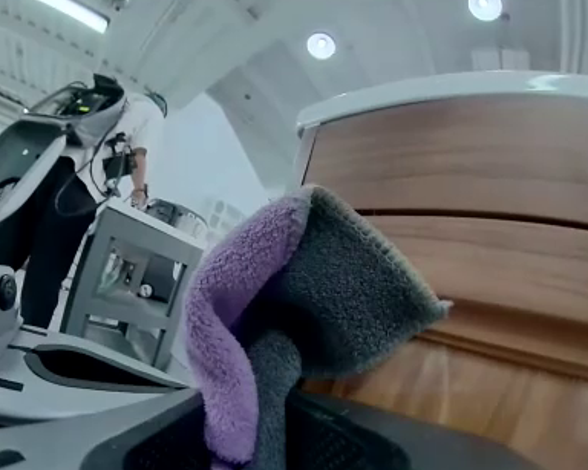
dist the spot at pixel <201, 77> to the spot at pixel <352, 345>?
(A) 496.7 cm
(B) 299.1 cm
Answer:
B
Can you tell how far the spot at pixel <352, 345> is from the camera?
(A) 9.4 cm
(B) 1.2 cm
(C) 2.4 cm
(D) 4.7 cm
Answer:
A
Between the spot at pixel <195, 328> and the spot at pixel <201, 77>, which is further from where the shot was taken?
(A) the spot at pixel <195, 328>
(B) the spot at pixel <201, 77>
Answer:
B
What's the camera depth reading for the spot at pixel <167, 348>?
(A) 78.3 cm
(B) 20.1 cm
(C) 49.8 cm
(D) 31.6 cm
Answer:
A
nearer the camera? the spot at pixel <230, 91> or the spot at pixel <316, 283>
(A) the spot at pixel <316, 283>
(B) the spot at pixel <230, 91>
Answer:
A
